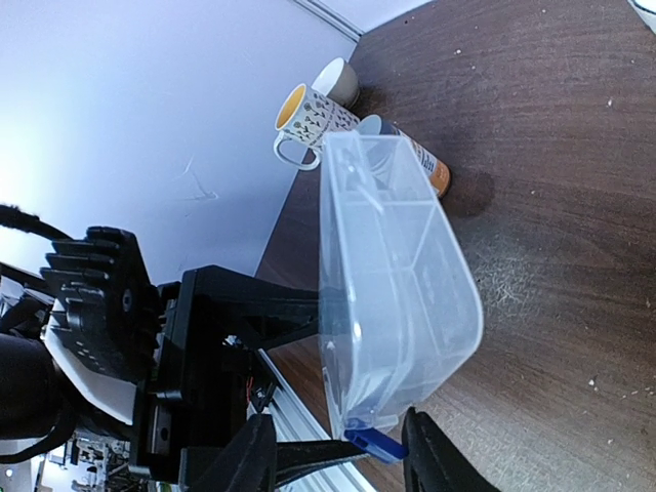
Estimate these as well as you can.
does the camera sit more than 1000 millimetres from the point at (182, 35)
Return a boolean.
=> false
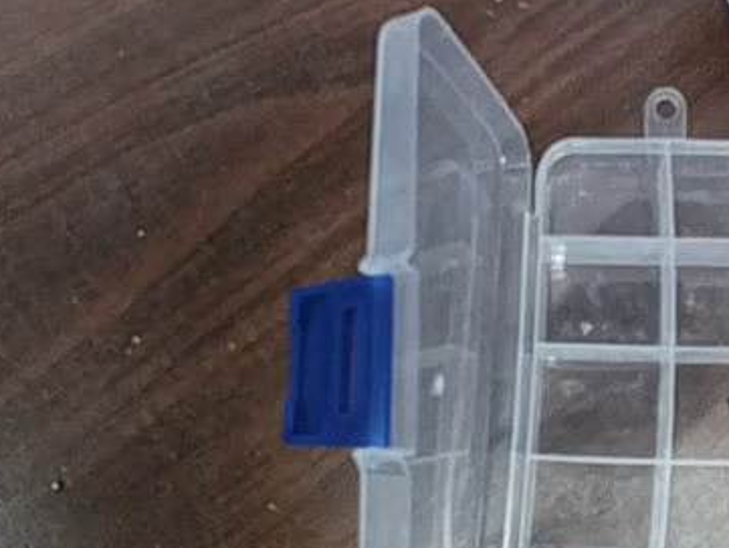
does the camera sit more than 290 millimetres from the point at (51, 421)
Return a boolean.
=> false
